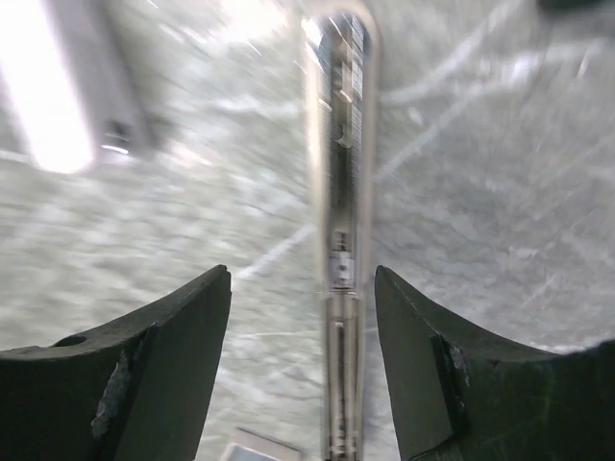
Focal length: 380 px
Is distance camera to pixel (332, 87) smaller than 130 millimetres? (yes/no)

no

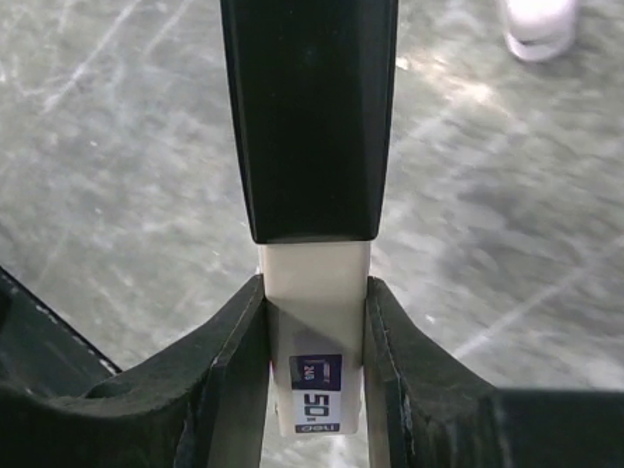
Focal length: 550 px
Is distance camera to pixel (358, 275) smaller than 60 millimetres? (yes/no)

no

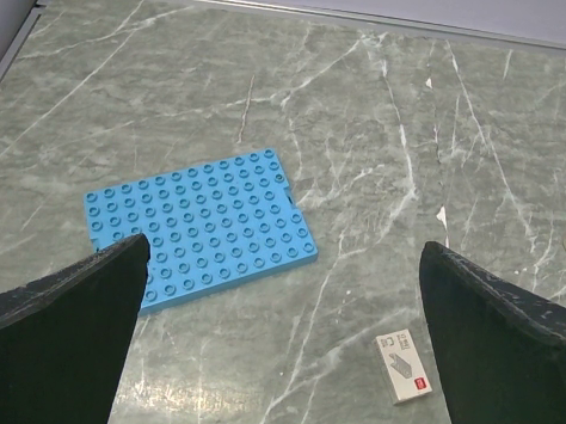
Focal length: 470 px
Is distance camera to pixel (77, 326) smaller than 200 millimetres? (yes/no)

yes

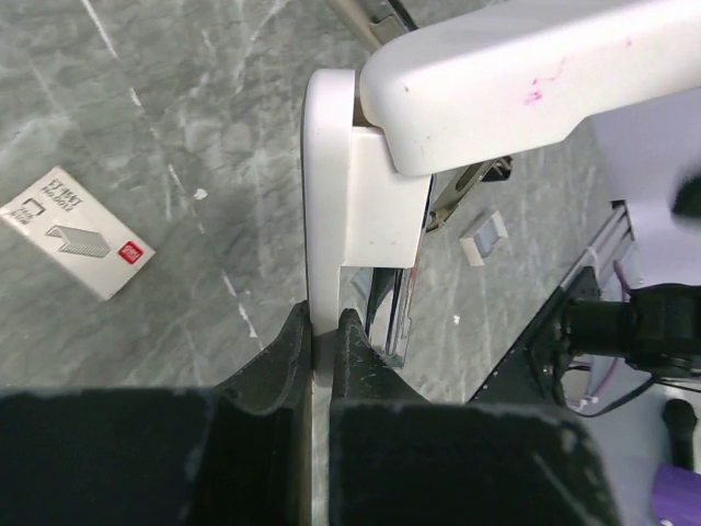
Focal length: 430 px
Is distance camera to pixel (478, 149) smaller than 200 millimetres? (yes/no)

yes

